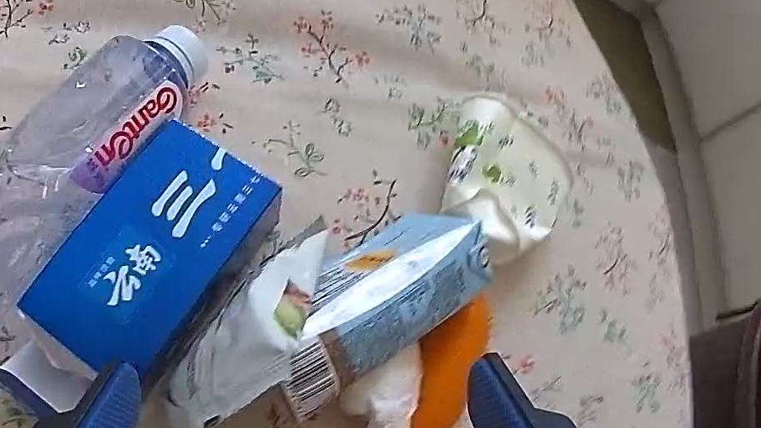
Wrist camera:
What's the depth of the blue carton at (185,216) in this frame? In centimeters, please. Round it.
About 20cm
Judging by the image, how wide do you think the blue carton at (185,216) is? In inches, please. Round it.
About 2in
